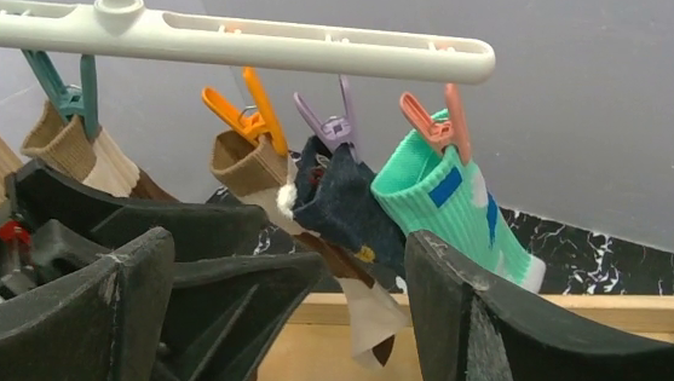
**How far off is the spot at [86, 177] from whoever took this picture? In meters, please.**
Its depth is about 0.291 meters.

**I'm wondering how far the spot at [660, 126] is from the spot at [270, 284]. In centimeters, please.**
Best guess: 50.0 centimeters.

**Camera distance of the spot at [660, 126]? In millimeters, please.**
I'd say 551 millimeters.

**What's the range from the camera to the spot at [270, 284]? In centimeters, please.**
About 22.2 centimeters.

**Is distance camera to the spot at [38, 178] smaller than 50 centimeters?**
Yes.

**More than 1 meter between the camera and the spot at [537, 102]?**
No.

